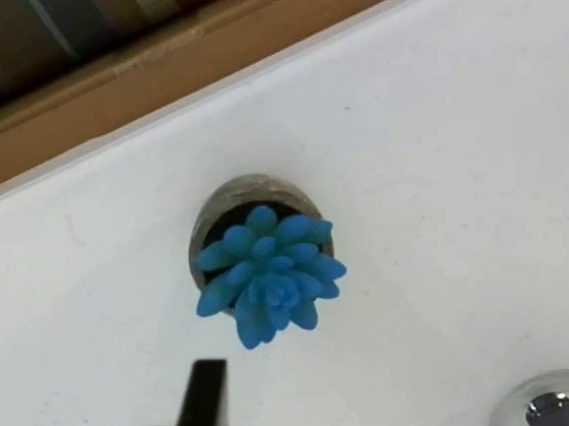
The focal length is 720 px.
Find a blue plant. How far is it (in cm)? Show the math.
Location: (280, 276)
Opposite edges: (236, 320), (308, 217)
Apparent size = sqrt((308 - 236)^2 + (320 - 217)^2) = 126 px
Actual size ≈ 4.8 cm
Depth = focal length * actual size / apparent size = 720 * 4.8 / 126 = 27.4 cm
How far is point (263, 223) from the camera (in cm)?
27.1
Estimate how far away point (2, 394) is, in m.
0.376
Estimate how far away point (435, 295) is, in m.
0.370
